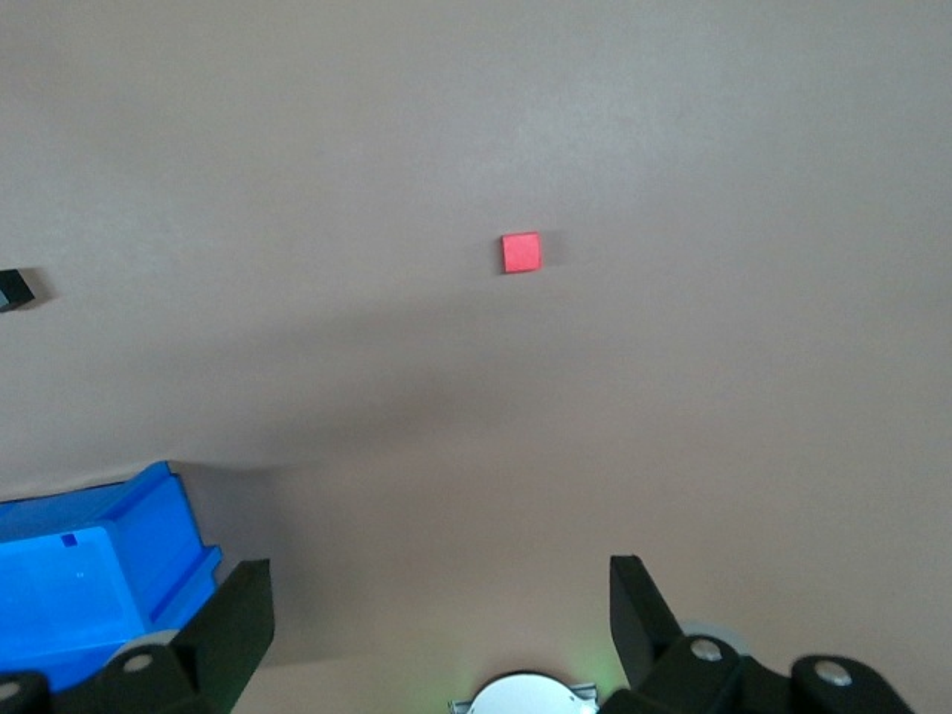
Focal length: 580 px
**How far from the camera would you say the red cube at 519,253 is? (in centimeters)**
Looks like 56 cm.

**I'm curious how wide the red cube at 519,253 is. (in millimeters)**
Just about 40 mm.

